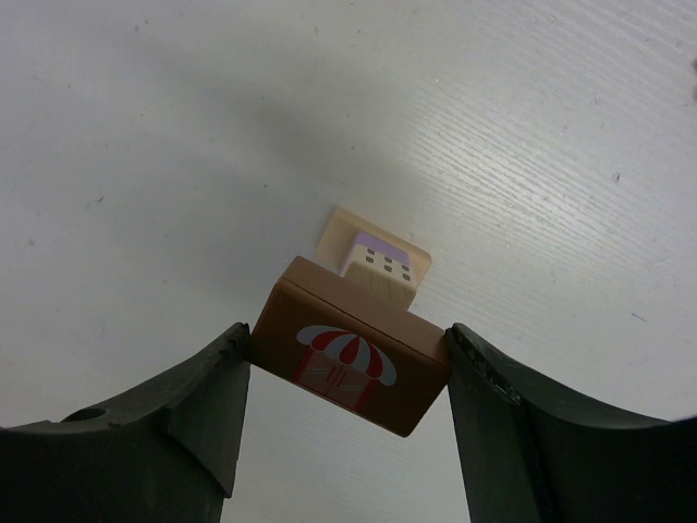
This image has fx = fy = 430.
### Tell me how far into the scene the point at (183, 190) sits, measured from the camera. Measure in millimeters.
241 mm

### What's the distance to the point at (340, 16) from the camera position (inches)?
8.3 in

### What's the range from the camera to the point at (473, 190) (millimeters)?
229 mm

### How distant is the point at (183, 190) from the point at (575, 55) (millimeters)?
216 mm

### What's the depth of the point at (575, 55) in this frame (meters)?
0.207 m

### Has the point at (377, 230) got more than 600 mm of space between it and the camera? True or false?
False

